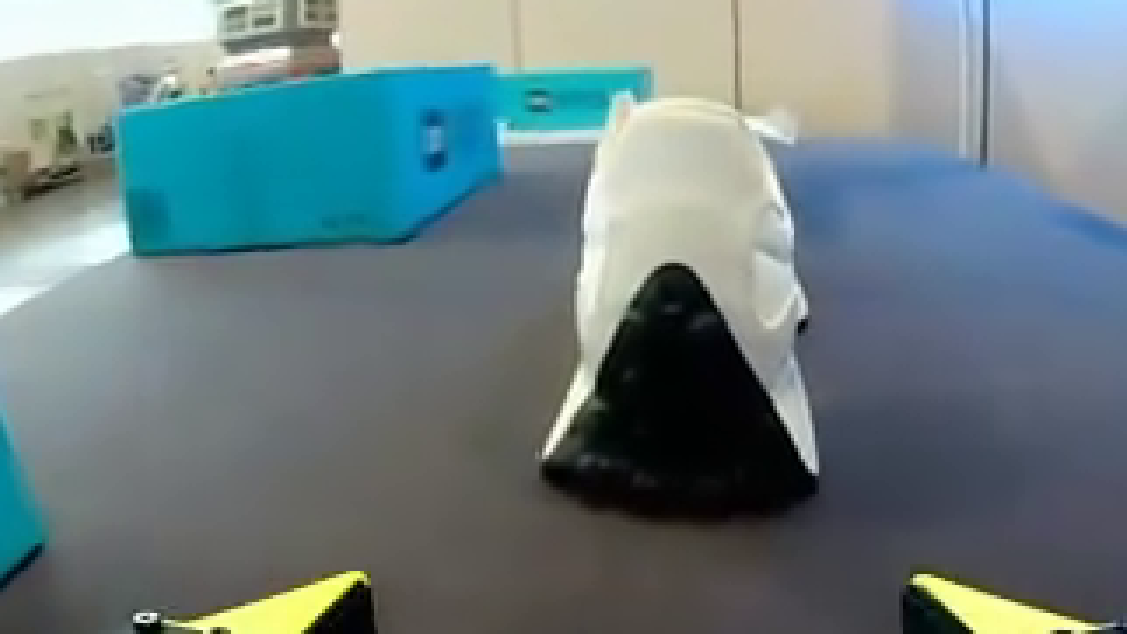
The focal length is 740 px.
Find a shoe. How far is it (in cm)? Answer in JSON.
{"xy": [680, 320], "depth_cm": 20.1}
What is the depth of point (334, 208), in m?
0.57
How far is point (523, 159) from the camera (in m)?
1.03
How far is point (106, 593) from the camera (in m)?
0.17
